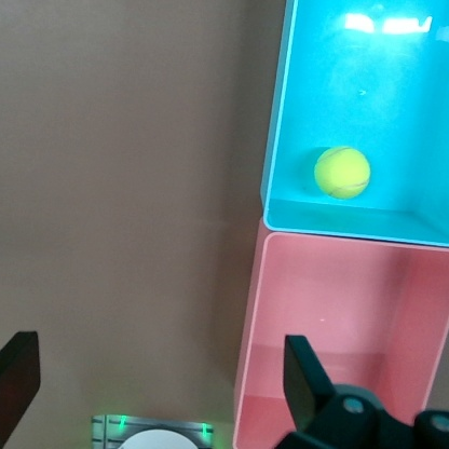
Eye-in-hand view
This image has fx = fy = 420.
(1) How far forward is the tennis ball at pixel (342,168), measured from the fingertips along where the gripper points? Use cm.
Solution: 33.9 cm
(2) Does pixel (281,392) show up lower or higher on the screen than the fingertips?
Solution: lower
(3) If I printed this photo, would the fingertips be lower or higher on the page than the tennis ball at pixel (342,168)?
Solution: lower
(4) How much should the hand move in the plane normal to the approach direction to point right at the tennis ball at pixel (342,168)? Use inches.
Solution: right: 7.6 in, up: 1.9 in
